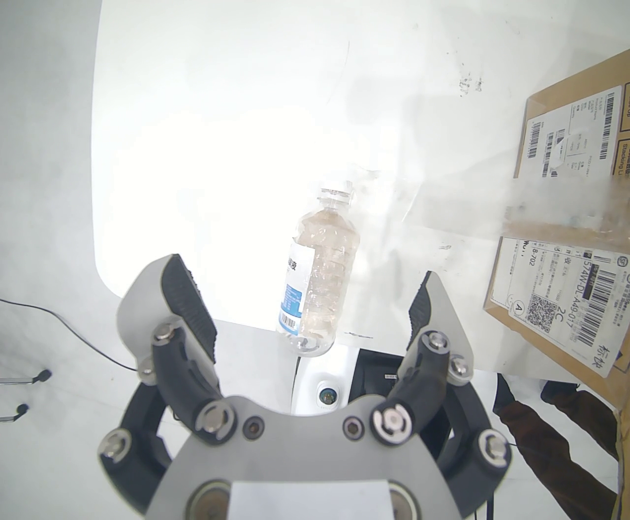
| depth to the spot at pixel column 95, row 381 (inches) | 44.0 |
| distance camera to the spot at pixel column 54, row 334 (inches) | 42.3 |
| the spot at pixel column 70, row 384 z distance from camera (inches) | 44.6 |
